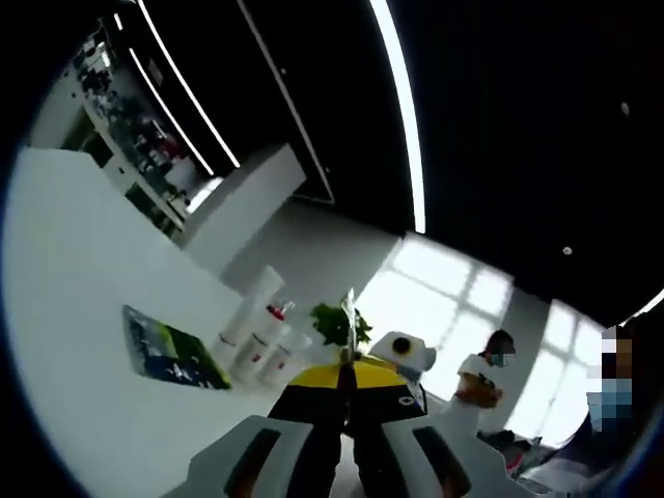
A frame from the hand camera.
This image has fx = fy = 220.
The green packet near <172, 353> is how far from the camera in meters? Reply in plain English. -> The estimated depth of the green packet near <172, 353> from the camera is 0.2 m.
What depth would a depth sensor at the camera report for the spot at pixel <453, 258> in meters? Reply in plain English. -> The spot at pixel <453, 258> lies at roughly 2.7 m from the camera.
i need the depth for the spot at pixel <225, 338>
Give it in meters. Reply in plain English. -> The spot at pixel <225, 338> is at a depth of 0.3 m.
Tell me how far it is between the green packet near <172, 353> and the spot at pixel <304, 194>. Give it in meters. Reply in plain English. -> The Euclidean distance from the green packet near <172, 353> to the spot at pixel <304, 194> measures 4.2 m.
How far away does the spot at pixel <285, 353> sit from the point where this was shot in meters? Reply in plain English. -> As far as I can tell, the spot at pixel <285, 353> is 0.4 m from the camera.
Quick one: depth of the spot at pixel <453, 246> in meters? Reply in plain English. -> From the lens, the spot at pixel <453, 246> is about 2.8 m away.
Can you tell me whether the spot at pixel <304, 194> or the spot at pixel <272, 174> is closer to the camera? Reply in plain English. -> Comparing the spot at pixel <304, 194> with the spot at pixel <272, 174>, the nearer to the camera is the spot at pixel <272, 174>.
